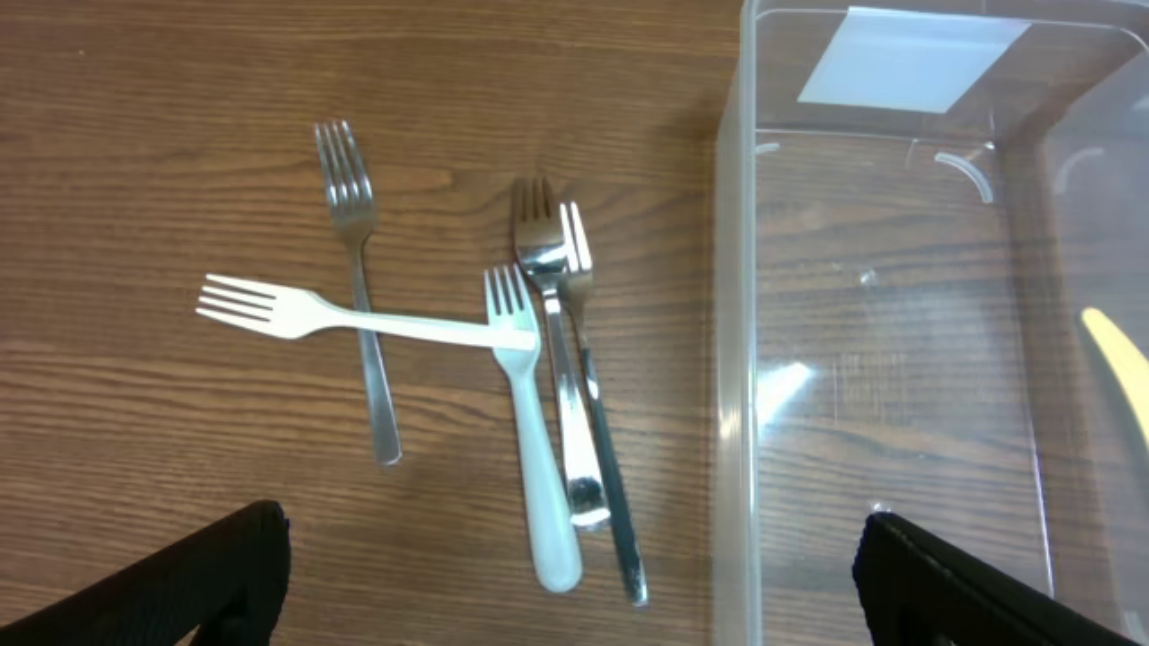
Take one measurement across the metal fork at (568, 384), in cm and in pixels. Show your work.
Real size ≈ 18.6 cm
Opposite edges: (528, 183), (597, 528)
Size in the image = √((597 − 528)² + (528 − 183)²) = 352 px
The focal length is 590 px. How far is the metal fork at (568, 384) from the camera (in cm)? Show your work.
Distance from the camera = focal length × real size / size in the image = 590 × 18.6 / 352 = 31.2 cm
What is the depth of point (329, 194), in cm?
32.5
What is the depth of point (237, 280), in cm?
31.3
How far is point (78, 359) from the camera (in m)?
0.303
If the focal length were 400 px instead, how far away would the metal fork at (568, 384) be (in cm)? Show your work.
Distance from the camera = focal length × real size / size in the image = 400 × 18.6 / 352 = 21.1 cm
